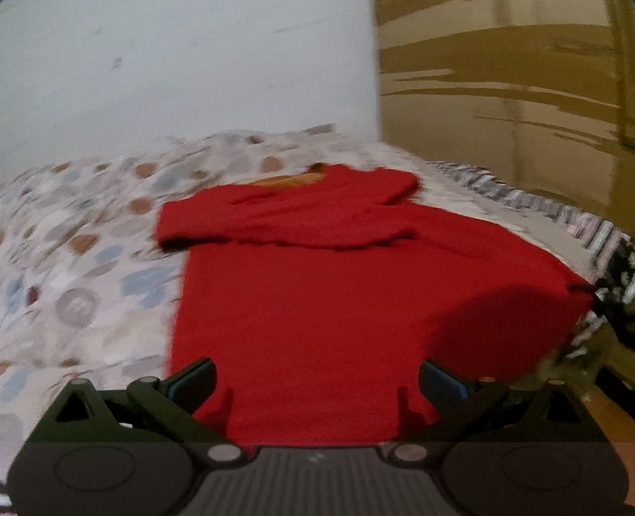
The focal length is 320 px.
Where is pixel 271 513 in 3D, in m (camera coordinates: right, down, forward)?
(-0.007, 0.041, 0.038)

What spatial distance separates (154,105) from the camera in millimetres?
1307

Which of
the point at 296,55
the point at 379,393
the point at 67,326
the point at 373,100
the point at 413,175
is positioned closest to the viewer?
the point at 379,393

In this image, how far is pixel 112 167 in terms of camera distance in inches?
25.61

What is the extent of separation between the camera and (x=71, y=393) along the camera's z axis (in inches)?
2.72

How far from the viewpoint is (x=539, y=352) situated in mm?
203

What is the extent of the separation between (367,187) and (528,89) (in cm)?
78.4

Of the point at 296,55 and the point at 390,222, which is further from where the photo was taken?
the point at 296,55

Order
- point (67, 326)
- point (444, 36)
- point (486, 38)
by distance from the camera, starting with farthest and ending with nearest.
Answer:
1. point (444, 36)
2. point (486, 38)
3. point (67, 326)

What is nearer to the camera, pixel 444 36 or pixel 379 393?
pixel 379 393

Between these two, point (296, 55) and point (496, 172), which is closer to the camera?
point (496, 172)

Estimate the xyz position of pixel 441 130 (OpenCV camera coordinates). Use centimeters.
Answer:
(54.2, -57.3, 124.7)

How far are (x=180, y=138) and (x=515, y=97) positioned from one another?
1.481 m

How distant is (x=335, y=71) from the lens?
5.020ft

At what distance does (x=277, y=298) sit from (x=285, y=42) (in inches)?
63.84

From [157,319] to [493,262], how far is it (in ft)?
1.144

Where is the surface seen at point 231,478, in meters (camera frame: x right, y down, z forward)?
(-0.016, 0.040, 0.046)

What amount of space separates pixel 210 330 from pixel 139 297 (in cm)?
12.9

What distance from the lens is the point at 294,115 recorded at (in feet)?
5.142

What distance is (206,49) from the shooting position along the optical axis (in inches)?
50.48

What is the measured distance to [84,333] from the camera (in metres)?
0.263

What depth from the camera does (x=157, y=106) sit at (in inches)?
51.84

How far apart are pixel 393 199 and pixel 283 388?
1.262 ft
